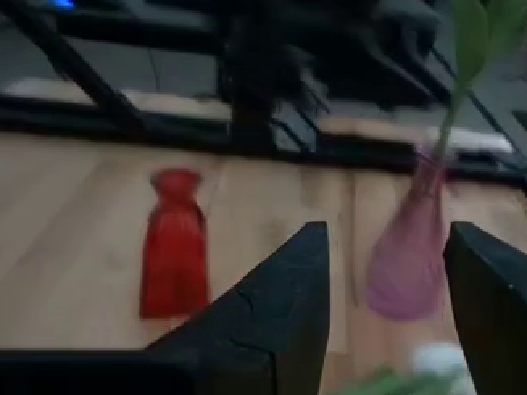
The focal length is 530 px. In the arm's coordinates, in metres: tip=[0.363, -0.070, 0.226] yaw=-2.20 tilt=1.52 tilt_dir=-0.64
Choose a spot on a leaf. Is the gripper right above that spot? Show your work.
Leaf: at (469, 12)
Going straight down, the gripper lands: below the image
Offset right in the image ~ 0.060 m
Offset up in the image ~ 0.223 m
Image right, in the arm's axes = (cos(yaw), sin(yaw)) = (cos(-2.20), sin(-2.20)) = (-0.589, -0.808)
Image up, in the arm's axes = (-sin(yaw), cos(yaw)) = (0.808, -0.589)
Move = offset right * image right + offset up * image up = 0.060 * (-0.589, -0.808) + 0.223 * (0.808, -0.589) = (0.145, -0.180) m
Target = tip + move = (0.363, -0.070) + (0.145, -0.180) = (0.508, -0.250) m
Length of the move = sqrt(0.145**2 + (-0.180)**2) = 0.231 m
Lined up (within 0.02 m)? 0.231 >= 0.02, so no
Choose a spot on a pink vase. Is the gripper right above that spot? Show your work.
Pink vase: at (405, 270)
Going straight down, the gripper lands: below the image
Offset right in the image ~ 0.068 m
Offset up in the image ~ 0.261 m
Image right, in the arm's axes = (cos(yaw), sin(yaw)) = (cos(-2.20), sin(-2.20)) = (-0.589, -0.808)
Image up, in the arm's axes = (-sin(yaw), cos(yaw)) = (0.808, -0.589)
Move = offset right * image right + offset up * image up = 0.068 * (-0.589, -0.808) + 0.261 * (0.808, -0.589) = (0.171, -0.209) m
Target = tip + move = (0.363, -0.070) + (0.171, -0.209) = (0.534, -0.279) m
Length of the move = sqrt(0.171**2 + (-0.209)**2) = 0.270 m
Lined up (within 0.02 m)? 0.270 >= 0.02, so no
